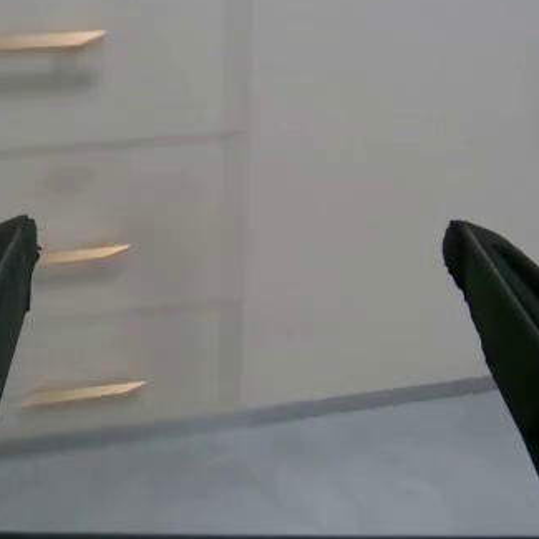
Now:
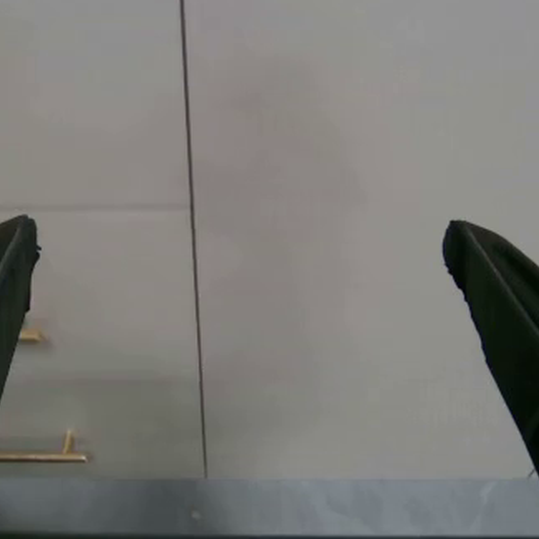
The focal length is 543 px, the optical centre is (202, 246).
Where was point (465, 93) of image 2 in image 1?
[418, 52]
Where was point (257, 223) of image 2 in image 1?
[294, 154]
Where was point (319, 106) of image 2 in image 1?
[336, 63]
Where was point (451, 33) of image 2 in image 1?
[409, 14]
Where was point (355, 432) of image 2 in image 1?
[355, 358]
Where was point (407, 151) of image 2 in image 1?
[387, 93]
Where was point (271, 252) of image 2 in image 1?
[301, 179]
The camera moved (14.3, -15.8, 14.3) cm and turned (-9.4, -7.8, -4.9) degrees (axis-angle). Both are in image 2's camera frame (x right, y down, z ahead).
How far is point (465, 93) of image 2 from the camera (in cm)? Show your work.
Match in image 1: (418, 52)
Lens distortion: small
With the camera's turn undone = (418, 52) rotated by (9.4, 7.8, 4.9) degrees = (554, -49)
Disparity in y = -49 - 93 = -142 px
Pixels from centre = -49 - 246 = -295 px
Depth = (focal length * move down - pixels from centre * move ahead) / disparity = (543 * (-15.8) - (-295) * 14.3) / (-142) = (-8579.4 - (-4218.5)) / (-142) = -4360.9 / (-142) = 30.7 cm
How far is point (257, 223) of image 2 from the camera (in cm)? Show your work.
Match in image 1: (294, 154)
Lens distortion: small
With the camera's turn undone = (294, 154) rotated by (9.4, 7.8, 4.9) degrees = (390, 66)
Disparity in y = 66 - 223 = -157 px
Pixels from centre = 66 - 246 = -180 px
Depth = (focal length * move down - pixels from centre * move ahead) / disparity = (543 * (-15.8) - (-180) * 14.3) / (-157) = (-8579.4 - (-2574)) / (-157) = -6005.4 / (-157) = 38.3 cm
